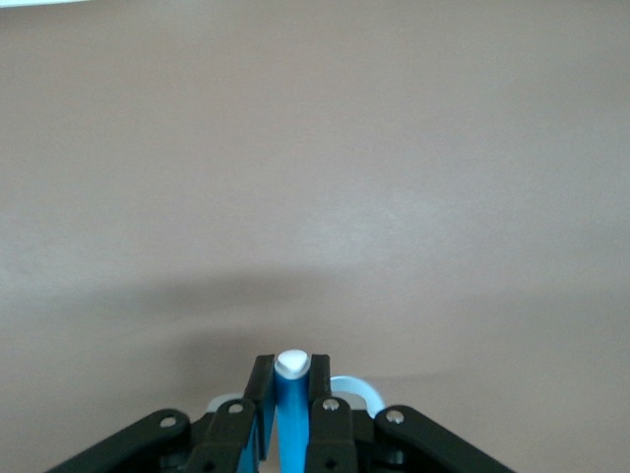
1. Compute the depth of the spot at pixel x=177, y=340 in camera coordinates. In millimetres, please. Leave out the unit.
352
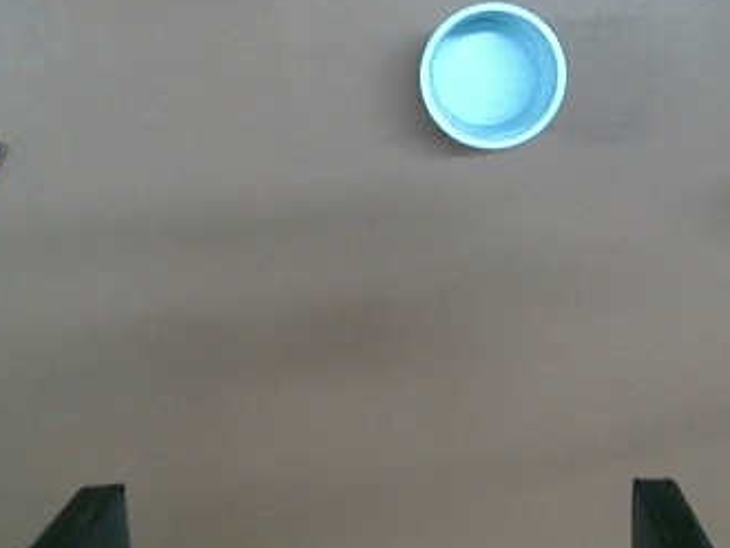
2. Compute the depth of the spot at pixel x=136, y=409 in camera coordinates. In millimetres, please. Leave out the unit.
706
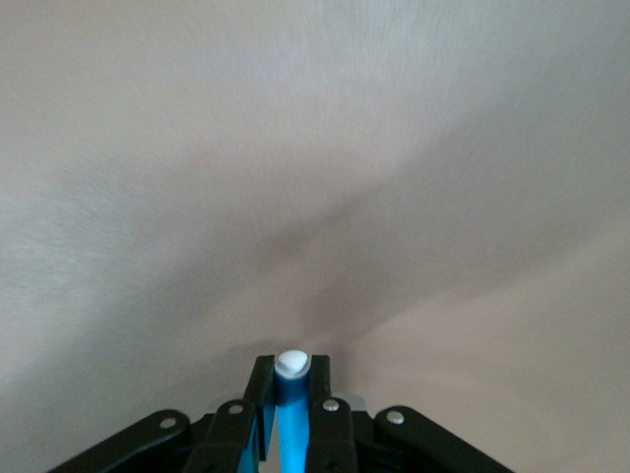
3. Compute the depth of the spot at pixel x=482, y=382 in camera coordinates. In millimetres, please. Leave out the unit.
202
